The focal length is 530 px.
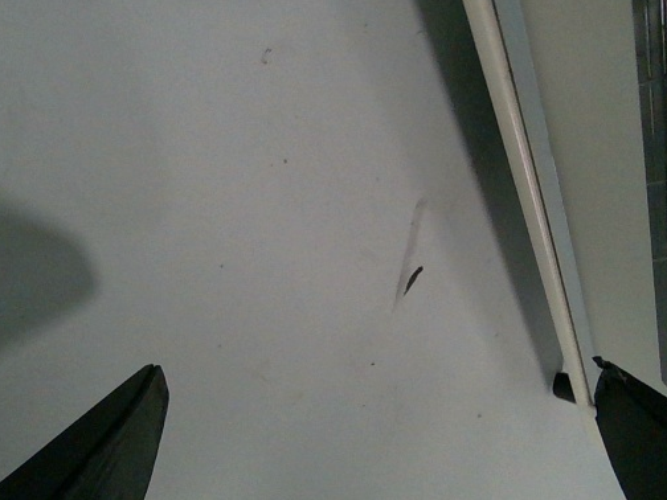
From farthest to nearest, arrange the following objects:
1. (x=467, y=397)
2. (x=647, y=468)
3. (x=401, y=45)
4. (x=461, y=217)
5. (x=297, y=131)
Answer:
(x=467, y=397) → (x=461, y=217) → (x=401, y=45) → (x=297, y=131) → (x=647, y=468)

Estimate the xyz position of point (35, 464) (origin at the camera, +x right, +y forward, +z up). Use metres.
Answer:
(-0.041, 0.071, -0.030)

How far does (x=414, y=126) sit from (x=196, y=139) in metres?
0.090

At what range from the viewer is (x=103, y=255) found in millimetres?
103

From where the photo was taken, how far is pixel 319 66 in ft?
0.470

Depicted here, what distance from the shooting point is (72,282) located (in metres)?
0.099

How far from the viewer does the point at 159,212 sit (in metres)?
0.111

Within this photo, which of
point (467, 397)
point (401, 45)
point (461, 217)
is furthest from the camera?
point (467, 397)

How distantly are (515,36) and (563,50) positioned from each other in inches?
0.53

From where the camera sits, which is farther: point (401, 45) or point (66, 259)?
point (401, 45)

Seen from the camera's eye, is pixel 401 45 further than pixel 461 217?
No

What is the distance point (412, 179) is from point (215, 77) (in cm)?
8.6

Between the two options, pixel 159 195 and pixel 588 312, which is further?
pixel 588 312

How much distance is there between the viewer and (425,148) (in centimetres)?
18.9

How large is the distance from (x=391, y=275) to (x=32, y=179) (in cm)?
11.7

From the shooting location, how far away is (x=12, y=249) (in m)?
0.091

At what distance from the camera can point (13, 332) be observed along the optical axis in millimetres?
93

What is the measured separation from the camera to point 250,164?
0.129m

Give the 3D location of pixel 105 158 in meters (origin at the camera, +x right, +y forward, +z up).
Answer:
(-0.044, 0.101, 0.018)

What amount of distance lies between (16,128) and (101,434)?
0.054 m

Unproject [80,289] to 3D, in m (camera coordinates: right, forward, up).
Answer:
(-0.049, 0.101, -0.008)

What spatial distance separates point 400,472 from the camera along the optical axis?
7.99 inches
